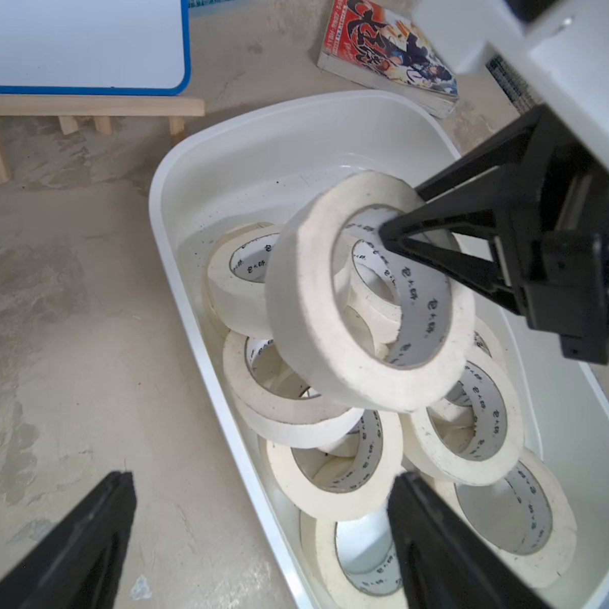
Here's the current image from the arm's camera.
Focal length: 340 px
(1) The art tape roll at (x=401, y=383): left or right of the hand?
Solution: right
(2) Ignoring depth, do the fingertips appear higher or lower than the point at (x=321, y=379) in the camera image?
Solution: lower
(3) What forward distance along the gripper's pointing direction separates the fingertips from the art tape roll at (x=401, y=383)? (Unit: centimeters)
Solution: 6.4 centimeters
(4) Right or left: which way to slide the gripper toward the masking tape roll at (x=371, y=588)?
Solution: right
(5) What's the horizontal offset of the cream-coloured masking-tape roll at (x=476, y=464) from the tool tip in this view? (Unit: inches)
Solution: right by 6.6 inches
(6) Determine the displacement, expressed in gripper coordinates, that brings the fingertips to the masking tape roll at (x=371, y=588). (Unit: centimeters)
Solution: right by 8.8 centimeters, down by 24.6 centimeters and forward by 8.8 centimeters
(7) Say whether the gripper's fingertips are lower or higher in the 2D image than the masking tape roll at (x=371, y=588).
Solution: higher
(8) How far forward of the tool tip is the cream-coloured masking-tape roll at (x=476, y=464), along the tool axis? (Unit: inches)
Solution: 4.9 inches
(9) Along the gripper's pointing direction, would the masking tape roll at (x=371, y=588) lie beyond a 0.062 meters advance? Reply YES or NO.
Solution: YES
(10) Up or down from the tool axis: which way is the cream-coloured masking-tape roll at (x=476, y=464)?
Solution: down
